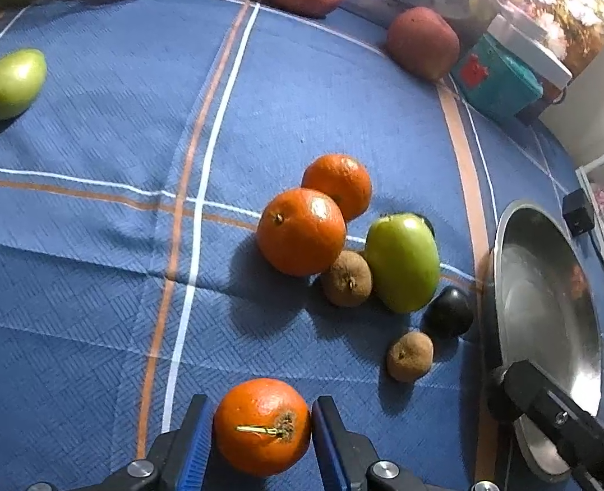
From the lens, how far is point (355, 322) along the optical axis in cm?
17.3

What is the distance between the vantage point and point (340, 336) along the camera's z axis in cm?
16.6

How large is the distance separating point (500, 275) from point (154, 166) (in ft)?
0.690

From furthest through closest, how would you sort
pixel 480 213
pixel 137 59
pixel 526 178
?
pixel 526 178 → pixel 480 213 → pixel 137 59

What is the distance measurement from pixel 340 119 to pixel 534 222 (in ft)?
0.662

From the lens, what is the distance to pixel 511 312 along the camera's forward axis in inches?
9.50

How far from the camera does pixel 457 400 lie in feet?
0.603

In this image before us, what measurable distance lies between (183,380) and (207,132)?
133mm

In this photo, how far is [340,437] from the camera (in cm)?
8.3

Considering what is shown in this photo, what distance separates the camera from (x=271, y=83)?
221mm

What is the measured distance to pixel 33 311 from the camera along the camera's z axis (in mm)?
112

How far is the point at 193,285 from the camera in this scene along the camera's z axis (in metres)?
0.147

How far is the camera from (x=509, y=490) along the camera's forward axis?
179 millimetres

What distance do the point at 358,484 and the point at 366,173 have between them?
14.7 cm

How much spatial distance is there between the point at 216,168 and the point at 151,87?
7.4 cm

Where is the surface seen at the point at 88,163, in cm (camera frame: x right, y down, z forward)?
(-10.6, -4.7, 14.8)

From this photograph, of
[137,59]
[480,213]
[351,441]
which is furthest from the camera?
[480,213]

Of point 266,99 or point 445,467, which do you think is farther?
point 266,99

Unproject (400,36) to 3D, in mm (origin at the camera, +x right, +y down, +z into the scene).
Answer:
(102, -212, 288)

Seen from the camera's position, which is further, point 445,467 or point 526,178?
point 526,178

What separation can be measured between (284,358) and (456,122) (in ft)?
0.955

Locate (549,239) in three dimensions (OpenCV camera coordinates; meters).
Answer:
(0.251, -0.020, 0.283)

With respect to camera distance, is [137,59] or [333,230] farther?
[137,59]
